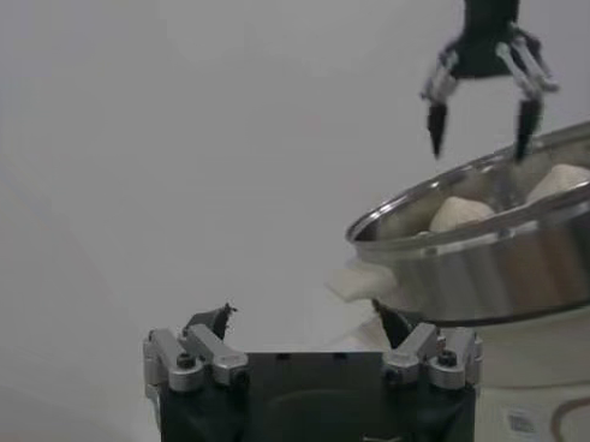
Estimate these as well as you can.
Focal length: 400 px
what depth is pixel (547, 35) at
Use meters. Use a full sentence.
The estimated depth of pixel (547, 35) from the camera is 0.72 meters.

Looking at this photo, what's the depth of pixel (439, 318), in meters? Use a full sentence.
The range from the camera to pixel (439, 318) is 0.29 meters.

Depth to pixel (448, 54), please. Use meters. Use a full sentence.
The depth of pixel (448, 54) is 0.41 meters.

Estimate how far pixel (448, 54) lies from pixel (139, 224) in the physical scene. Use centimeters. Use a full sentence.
The segment joining pixel (139, 224) and pixel (448, 54) has a length of 49 centimeters.

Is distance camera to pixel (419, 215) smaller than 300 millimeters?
No.

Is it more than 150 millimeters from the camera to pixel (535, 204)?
Yes.

